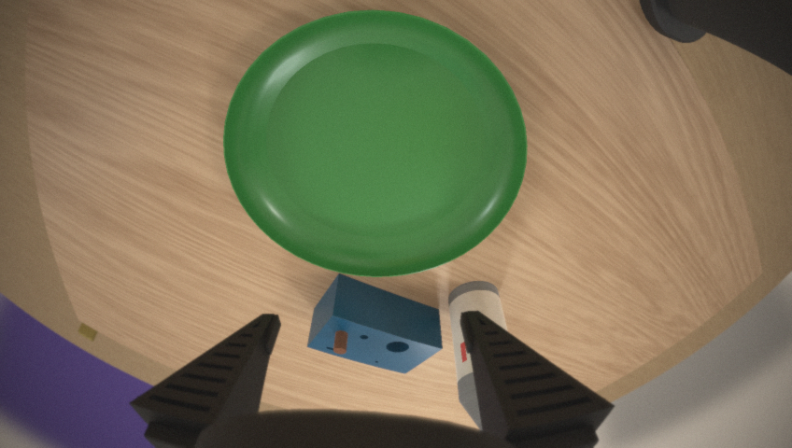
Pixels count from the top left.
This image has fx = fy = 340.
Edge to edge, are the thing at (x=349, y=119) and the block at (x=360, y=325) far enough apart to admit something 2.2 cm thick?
yes
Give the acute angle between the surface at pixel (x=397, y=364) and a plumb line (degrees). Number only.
90
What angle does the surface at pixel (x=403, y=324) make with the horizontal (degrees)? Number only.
90
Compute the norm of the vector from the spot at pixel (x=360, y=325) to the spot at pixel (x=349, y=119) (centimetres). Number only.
22.1
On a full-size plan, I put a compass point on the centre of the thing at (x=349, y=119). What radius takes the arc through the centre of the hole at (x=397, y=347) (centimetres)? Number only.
23.0
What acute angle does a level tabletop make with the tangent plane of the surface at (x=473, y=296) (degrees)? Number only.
90
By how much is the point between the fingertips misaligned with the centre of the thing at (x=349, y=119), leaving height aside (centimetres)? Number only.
4.4
